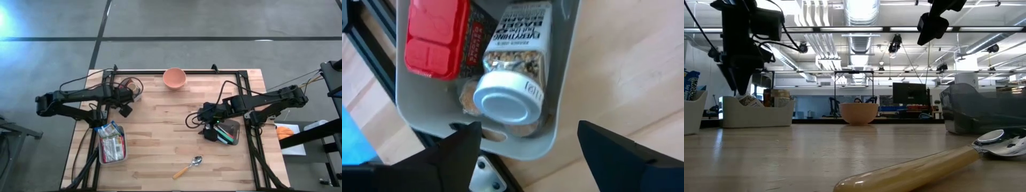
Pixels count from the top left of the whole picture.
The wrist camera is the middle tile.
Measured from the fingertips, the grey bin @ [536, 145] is 3.8cm away.
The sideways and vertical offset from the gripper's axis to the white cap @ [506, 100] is 1.5cm left and 1.7cm up.
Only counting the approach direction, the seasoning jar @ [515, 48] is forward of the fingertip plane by 2.1cm.
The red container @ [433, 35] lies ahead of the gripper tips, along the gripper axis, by 3.9cm.
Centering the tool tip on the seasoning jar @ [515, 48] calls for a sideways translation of 0.9cm left.
